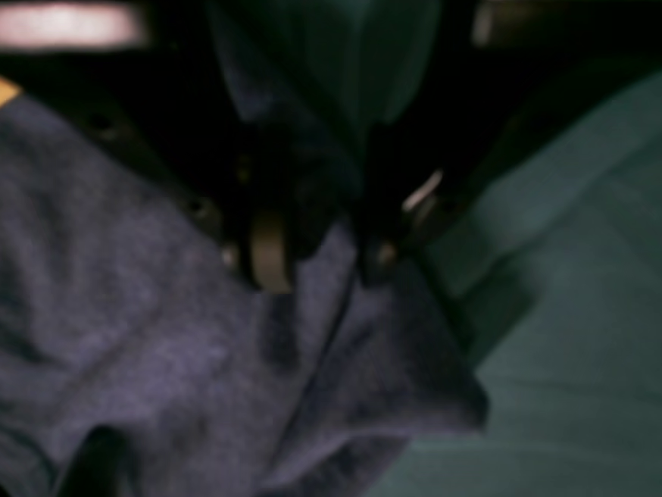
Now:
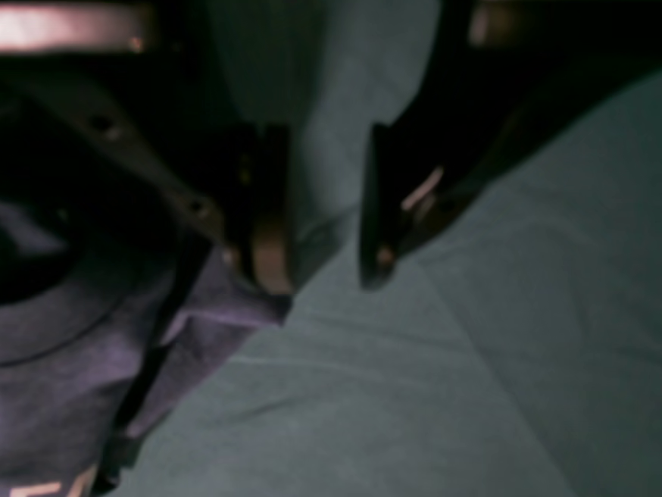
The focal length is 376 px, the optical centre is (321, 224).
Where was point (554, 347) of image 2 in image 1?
out of view
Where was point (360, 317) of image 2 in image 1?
[585, 383]
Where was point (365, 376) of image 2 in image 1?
[602, 471]
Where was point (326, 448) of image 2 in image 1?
out of view
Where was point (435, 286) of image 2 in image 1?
out of view
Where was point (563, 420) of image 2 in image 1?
out of view
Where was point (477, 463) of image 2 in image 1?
out of view
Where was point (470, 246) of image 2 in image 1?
out of view
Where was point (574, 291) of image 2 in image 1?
out of view
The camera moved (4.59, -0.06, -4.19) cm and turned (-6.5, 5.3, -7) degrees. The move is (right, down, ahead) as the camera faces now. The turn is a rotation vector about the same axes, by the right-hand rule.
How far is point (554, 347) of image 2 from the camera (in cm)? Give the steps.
Same point in image 1: out of view, so can't triangulate
Depth by eye ≈ 16.5 cm
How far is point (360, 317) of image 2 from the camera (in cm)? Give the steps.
Same point in image 1: (585, 383)
Lens distortion: too large to triangulate
Depth by eye ≈ 18.2 cm
